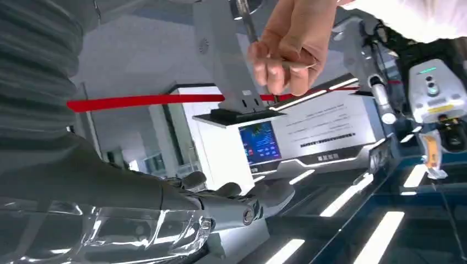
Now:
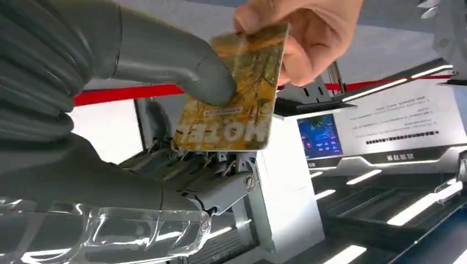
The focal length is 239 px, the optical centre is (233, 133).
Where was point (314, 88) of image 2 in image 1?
[250, 99]
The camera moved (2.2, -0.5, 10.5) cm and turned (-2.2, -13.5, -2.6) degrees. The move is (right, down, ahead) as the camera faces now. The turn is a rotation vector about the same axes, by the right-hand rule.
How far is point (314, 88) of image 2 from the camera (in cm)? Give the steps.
Match in image 1: (250, 99)
Lens distortion: small
With the camera's turn undone = (250, 99) rotated by (2.2, 13.5, 2.6) degrees = (311, 90)
Shift in x = 311 - 314 = -3 px, too small to triangulate
Estimated depth ~ 129.1 cm
